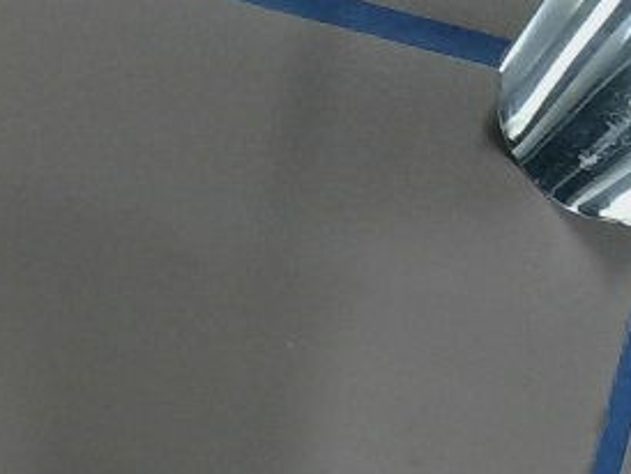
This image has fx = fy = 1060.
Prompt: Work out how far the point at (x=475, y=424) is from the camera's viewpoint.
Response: 0.353 meters.

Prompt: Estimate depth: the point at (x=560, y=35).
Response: 0.337 meters.

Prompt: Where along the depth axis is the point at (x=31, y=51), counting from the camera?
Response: 0.369 meters.

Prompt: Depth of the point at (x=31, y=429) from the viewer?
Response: 0.367 meters.

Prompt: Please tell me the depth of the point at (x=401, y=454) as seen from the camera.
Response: 0.355 meters.

